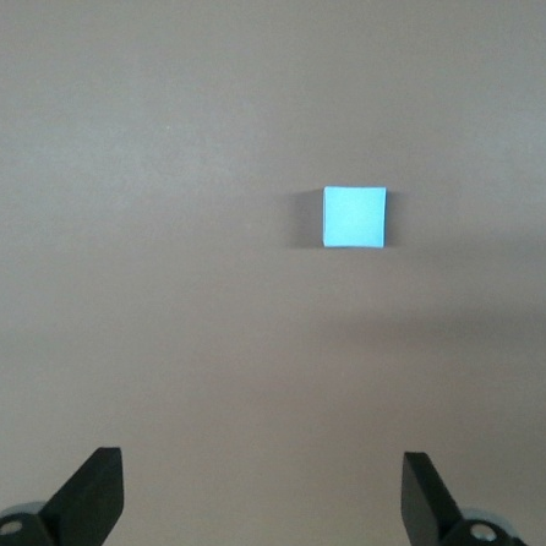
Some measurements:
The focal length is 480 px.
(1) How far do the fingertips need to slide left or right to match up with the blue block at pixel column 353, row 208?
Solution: Just about 2.8 in right.
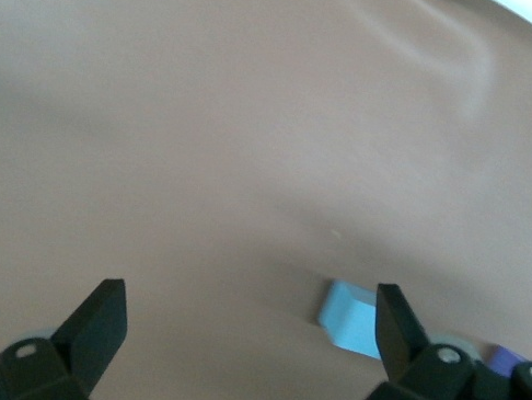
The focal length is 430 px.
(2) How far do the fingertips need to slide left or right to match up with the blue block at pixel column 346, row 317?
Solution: Just about 3.6 in right.
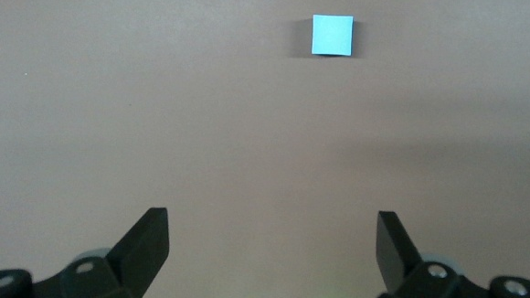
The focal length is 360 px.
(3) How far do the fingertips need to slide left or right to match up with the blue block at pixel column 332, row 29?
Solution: Just about 2.6 in right.
